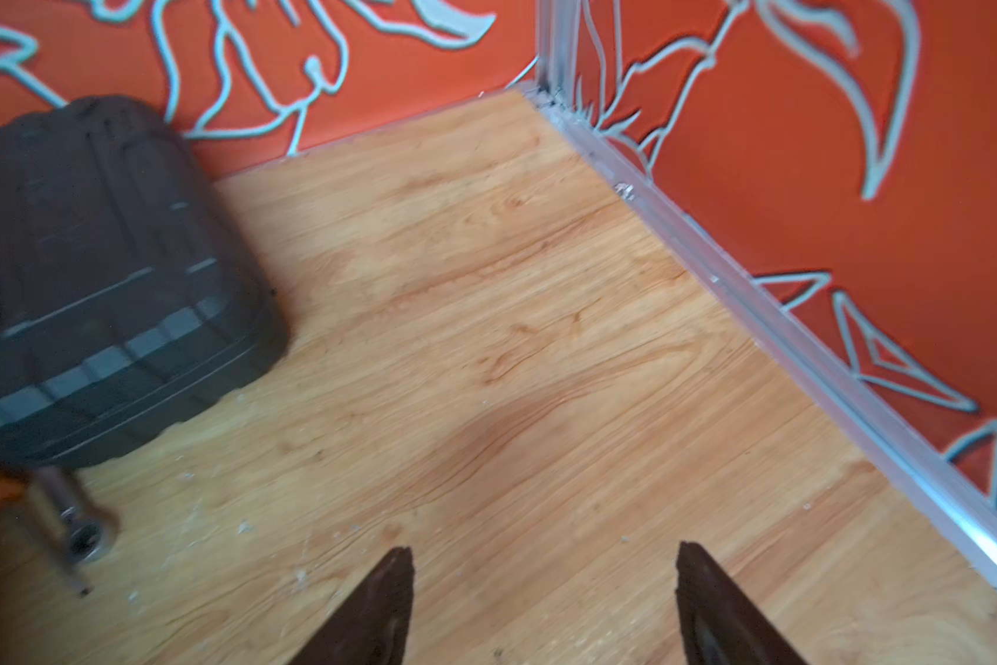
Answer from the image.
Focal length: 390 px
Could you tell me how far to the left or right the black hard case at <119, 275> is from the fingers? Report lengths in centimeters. Should be 23.1 cm left.
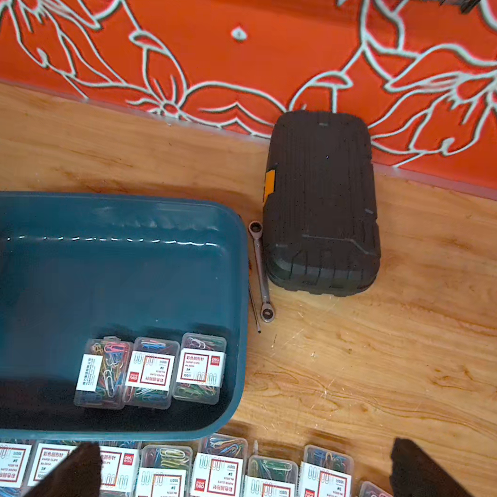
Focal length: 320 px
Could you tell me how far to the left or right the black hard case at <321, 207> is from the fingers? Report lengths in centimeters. Should be 9.0 cm right.
